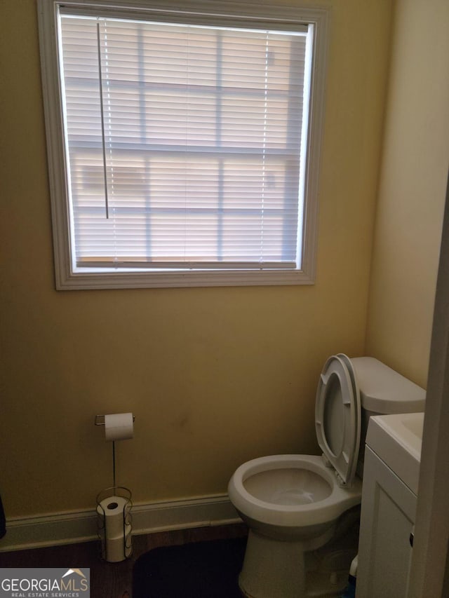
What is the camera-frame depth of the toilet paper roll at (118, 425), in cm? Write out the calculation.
Opposite edges: (104, 426), (133, 426)
Actual span across the line of sight ≈ 12.4 cm
Apparent span = 133 − 104 = 29 px
Focal length ≈ 450 px
Depth = focal length × actual span ÷ apparent span = 450 × 12.4 ÷ 29 = 192.4 cm
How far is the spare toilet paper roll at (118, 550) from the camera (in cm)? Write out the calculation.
Opposite edges: (105, 550), (132, 550)
Actual span across the line of sight ≈ 11.5 cm
Apparent span = 132 − 105 = 27 px
Depth = focal length × actual span ÷ apparent span = 450 × 11.5 ÷ 27 = 191.7 cm
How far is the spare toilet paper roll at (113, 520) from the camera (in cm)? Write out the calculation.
Opposite edges: (112, 495), (112, 539)
Actual span across the line of sight ≈ 18.6 cm
Apparent span = 539 − 495 = 44 px
Depth = focal length × actual span ÷ apparent span = 450 × 18.6 ÷ 44 = 190.2 cm
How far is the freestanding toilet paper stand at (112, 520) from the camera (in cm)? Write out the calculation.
Opposite edges: (113, 486), (115, 563)
Actual span across the line of sight ≈ 32.9 cm
Apparent span = √((115 − 113)² + (563 − 486)²) = 77 px
Depth = focal length × actual span ÷ apparent span = 450 × 32.9 ÷ 77 = 192.3 cm
